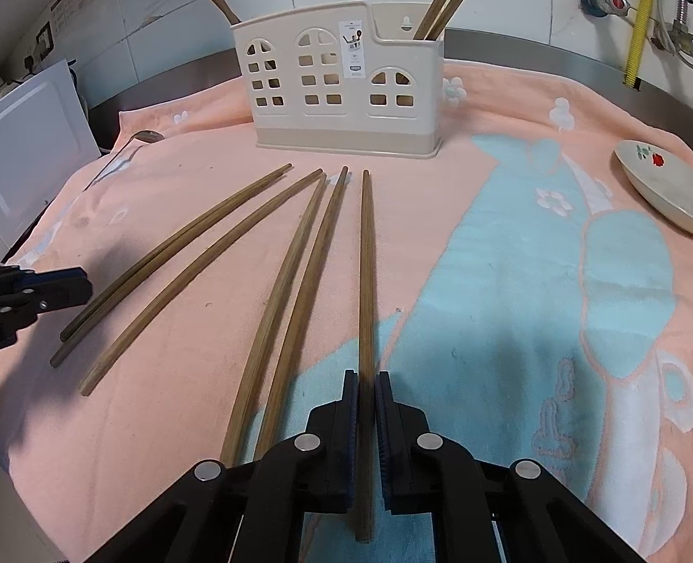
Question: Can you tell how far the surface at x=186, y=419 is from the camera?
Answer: 12.3 centimeters.

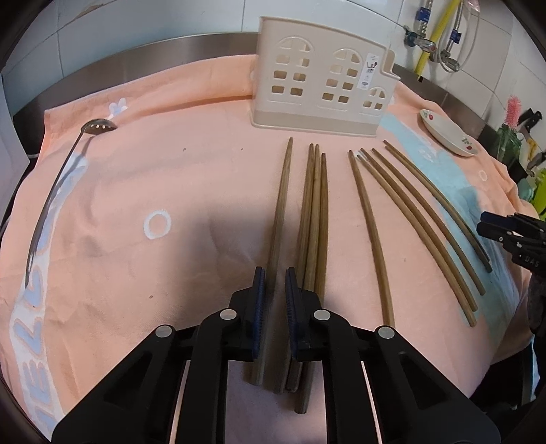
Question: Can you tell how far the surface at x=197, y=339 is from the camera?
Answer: 6.0 centimeters.

